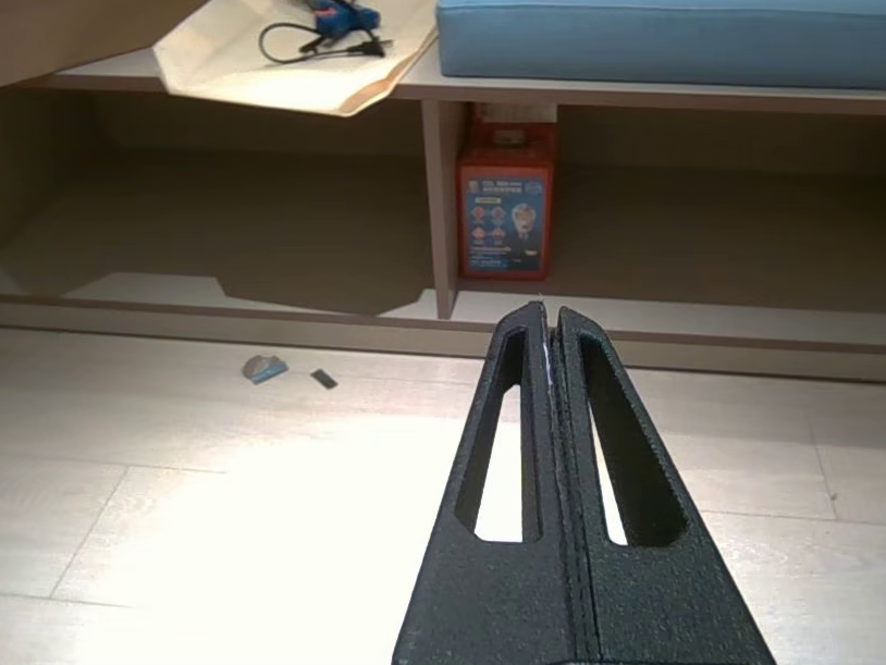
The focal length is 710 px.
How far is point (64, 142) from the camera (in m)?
1.323
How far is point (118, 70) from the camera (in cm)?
85.2
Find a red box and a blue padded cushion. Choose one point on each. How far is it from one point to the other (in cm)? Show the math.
Red box: at (511, 152), depth ~ 102.5 cm
Blue padded cushion: at (839, 24), depth ~ 75.4 cm
Offset in the image plane ~ 34.8 cm
Depth offset = 102.5 - 75.4 = 27.1 cm
Distance = sqrt(offset in the image plane**2 + depth offset**2) = sqrt(34.8**2 + 27.1**2) = 44.1 cm
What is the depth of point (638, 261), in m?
1.151
